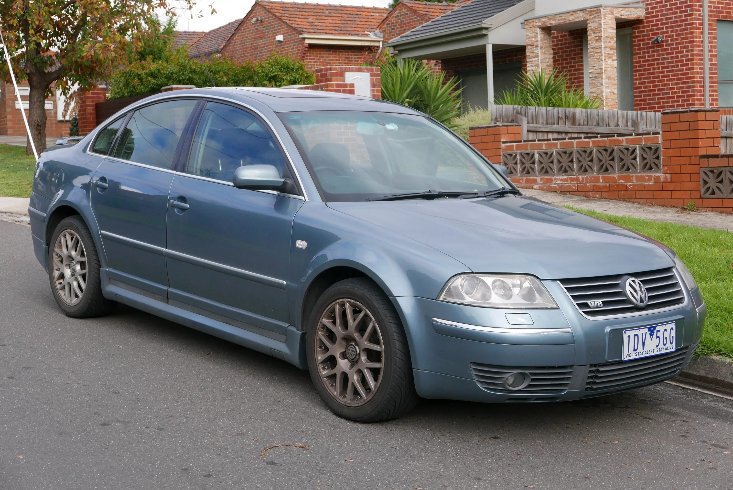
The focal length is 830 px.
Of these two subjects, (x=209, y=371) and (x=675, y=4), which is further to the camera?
(x=675, y=4)

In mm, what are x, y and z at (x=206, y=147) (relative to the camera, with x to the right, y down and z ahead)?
(-993, -606, 5168)

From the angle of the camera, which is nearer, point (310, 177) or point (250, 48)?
point (310, 177)

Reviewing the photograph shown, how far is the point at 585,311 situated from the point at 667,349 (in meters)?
0.54

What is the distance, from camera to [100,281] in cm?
587

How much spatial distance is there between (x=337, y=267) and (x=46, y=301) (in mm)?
3471

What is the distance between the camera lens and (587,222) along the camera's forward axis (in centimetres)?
457

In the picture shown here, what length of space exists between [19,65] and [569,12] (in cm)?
1410

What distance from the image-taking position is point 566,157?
484 inches

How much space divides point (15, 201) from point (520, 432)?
37.0 feet

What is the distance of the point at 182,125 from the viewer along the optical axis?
5426mm

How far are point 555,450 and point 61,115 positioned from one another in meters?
38.0

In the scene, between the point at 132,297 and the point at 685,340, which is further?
the point at 132,297

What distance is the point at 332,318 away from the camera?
4227mm

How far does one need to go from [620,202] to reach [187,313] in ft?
26.5

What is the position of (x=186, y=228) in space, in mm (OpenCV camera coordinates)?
(-1085, -99, 5012)

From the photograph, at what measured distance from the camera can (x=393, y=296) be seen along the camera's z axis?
3.87 m

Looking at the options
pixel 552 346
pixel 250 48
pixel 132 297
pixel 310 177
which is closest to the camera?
pixel 552 346

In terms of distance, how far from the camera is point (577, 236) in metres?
4.13

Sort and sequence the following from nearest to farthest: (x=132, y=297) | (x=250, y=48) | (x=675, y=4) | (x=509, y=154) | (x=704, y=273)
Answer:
1. (x=132, y=297)
2. (x=704, y=273)
3. (x=509, y=154)
4. (x=675, y=4)
5. (x=250, y=48)

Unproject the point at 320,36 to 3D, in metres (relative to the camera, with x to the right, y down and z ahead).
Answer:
(-1.62, -7.32, 29.19)

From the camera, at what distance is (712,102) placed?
18.0m

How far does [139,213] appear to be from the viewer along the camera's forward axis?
5398 mm
